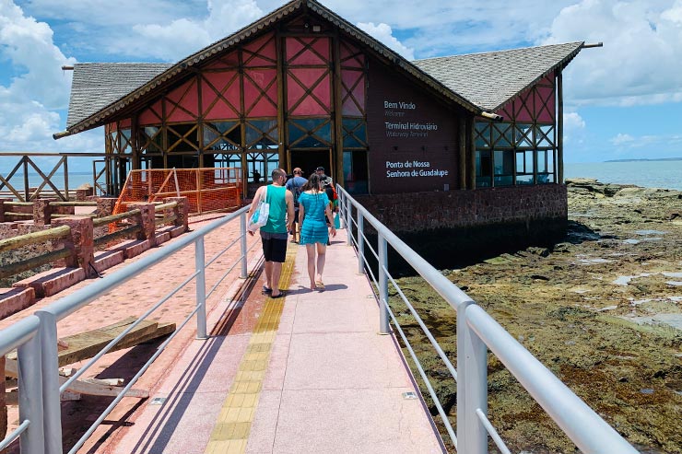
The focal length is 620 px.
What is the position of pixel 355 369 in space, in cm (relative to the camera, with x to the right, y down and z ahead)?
(13, 126, 544)

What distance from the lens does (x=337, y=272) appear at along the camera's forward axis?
10648mm

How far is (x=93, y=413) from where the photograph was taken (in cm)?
599

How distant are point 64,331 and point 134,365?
2.08 meters

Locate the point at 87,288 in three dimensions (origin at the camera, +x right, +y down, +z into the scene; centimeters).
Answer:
(-144, 35, 350)

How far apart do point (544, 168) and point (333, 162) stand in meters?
11.4

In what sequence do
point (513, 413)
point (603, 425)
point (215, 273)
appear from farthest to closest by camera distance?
point (215, 273), point (513, 413), point (603, 425)

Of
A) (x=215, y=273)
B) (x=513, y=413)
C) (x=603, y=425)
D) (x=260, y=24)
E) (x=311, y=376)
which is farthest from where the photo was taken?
(x=260, y=24)

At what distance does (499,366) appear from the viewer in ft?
32.6

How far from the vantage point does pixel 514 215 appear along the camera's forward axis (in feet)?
88.4

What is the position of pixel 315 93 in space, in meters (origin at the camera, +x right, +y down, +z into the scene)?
(-0.92, -4.87, 22.53)

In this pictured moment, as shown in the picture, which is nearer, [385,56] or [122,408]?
[122,408]

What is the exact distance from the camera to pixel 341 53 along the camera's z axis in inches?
893

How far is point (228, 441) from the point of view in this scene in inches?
161

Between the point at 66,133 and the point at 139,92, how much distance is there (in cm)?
436

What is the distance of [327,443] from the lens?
13.3ft

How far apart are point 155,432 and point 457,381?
235 cm

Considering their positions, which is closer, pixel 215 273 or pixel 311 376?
pixel 311 376

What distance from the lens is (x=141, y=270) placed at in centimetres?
456

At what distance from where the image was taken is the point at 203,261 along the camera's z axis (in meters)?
6.38

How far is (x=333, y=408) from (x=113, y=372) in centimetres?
341

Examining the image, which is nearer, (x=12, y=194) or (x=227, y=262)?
(x=227, y=262)

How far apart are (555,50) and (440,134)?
7933 millimetres
